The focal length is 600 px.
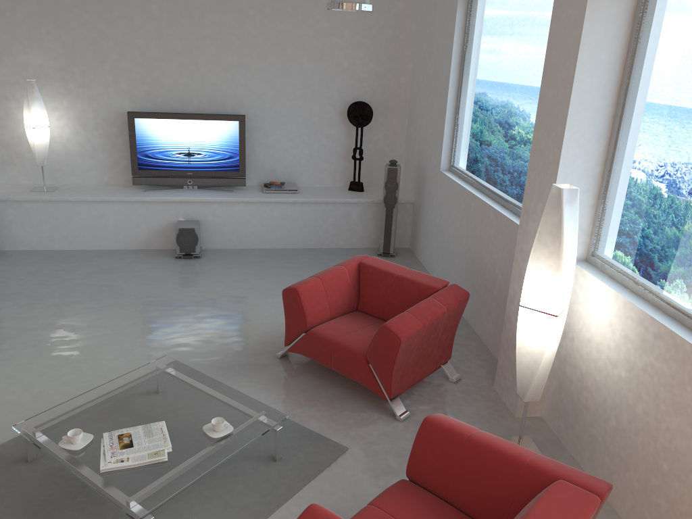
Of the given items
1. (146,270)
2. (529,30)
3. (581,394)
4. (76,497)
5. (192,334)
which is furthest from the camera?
(146,270)

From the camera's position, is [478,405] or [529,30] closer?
[478,405]

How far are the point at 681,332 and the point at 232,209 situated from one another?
17.3 feet

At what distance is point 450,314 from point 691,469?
6.29 feet

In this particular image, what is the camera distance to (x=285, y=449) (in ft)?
12.6

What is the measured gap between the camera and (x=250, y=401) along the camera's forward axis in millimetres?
3821

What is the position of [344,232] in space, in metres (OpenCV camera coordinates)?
(-0.02, -0.34, 7.53)

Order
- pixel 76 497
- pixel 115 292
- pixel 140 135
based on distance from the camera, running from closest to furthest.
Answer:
pixel 76 497, pixel 115 292, pixel 140 135

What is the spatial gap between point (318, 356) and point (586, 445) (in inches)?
76.0

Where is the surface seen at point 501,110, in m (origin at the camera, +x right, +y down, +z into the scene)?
(1.36, -1.31, 5.26)

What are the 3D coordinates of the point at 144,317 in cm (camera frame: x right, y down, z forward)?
(-185, 54, 549)

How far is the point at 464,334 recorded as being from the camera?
5488mm

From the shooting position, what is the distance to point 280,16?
710 centimetres

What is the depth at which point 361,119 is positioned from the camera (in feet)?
24.4

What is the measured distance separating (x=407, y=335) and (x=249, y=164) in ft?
14.2

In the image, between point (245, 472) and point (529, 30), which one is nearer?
point (245, 472)

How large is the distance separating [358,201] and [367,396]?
11.1 feet

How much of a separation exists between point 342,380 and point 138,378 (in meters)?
1.51

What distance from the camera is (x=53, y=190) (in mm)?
7007

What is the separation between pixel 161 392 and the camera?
3857 millimetres

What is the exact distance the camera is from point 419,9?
7.18 meters

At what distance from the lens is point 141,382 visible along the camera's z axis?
3.96 metres

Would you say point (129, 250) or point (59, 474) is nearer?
point (59, 474)
